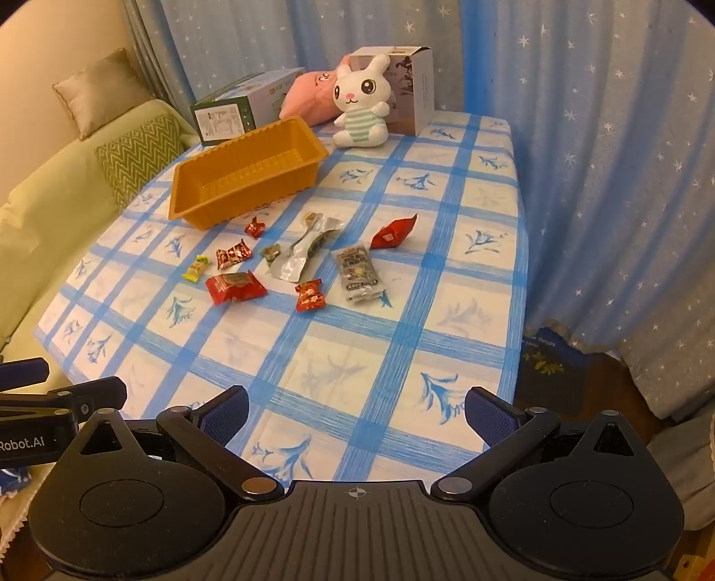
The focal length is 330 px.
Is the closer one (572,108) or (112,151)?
(572,108)

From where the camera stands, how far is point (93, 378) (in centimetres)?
36.2

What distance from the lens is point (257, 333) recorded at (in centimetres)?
37.7

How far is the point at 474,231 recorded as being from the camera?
0.432 m

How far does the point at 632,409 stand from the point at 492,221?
107.9cm

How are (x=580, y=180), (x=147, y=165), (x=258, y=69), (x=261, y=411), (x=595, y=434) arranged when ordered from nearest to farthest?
(x=595, y=434) → (x=261, y=411) → (x=580, y=180) → (x=258, y=69) → (x=147, y=165)

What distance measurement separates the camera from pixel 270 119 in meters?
0.707

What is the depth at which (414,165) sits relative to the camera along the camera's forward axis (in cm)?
54.6

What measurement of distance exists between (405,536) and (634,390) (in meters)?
1.414

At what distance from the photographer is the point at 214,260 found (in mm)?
468

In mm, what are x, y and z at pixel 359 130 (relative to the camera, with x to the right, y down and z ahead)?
(4, -338, 570)

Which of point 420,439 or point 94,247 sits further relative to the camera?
point 94,247

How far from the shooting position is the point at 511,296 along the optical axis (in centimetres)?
36.0

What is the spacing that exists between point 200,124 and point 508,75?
2.546ft

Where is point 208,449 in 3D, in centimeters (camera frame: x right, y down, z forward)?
(-3.4, 3.2, 6.7)

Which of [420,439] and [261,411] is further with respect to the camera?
[261,411]

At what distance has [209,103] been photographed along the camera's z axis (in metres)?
0.644

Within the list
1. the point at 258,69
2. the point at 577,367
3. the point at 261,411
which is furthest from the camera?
the point at 577,367

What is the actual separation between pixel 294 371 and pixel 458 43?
78.3 cm

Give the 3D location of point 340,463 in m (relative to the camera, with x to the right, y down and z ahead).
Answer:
(-0.015, 0.137, 0.276)

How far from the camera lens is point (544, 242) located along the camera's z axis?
2.731 ft

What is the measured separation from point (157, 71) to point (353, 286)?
67.17 inches

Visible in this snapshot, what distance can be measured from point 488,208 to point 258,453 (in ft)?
1.442
